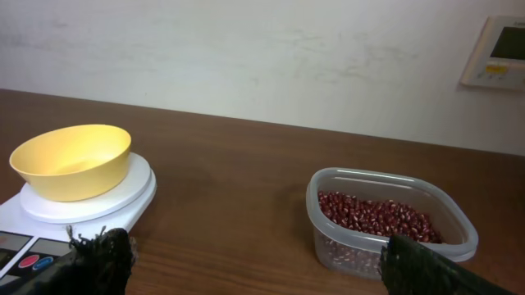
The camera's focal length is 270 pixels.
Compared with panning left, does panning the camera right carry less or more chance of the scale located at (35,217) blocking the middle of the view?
less

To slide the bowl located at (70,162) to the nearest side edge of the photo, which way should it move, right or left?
left

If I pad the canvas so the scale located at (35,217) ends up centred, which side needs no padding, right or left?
right

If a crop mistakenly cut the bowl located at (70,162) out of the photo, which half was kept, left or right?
right

